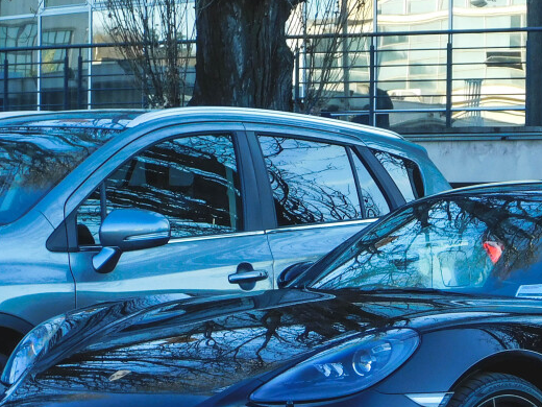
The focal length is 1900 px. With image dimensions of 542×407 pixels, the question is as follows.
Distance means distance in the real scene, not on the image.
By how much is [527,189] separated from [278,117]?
2010mm

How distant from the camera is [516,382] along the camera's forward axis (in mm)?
6006

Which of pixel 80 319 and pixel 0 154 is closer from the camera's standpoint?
pixel 80 319

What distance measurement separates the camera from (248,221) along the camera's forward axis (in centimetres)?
858

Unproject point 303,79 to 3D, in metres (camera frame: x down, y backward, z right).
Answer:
(-1.11, -17.27, 0.30)

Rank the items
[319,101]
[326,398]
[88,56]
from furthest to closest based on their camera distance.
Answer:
[88,56] > [319,101] > [326,398]

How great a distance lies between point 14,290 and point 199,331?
157 cm

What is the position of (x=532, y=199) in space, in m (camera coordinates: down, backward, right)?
(-0.02, -7.09, 0.98)

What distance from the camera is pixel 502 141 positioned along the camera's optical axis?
18.4 m

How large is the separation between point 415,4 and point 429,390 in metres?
19.0

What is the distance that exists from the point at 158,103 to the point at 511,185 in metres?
9.71

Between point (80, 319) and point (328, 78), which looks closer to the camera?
point (80, 319)

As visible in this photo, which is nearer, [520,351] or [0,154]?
[520,351]

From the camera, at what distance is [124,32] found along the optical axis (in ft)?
56.4

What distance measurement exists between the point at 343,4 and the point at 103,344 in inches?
408

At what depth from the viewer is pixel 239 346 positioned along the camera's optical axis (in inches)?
239

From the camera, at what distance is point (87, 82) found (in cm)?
2578

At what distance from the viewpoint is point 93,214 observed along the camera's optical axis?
8.05m

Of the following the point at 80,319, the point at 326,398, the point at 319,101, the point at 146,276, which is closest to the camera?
the point at 326,398

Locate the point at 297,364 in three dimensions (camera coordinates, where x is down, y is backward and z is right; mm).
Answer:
(495, -5849, 81)

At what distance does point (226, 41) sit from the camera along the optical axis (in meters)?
13.4

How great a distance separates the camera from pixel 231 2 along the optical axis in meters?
13.3

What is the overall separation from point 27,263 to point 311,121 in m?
1.89
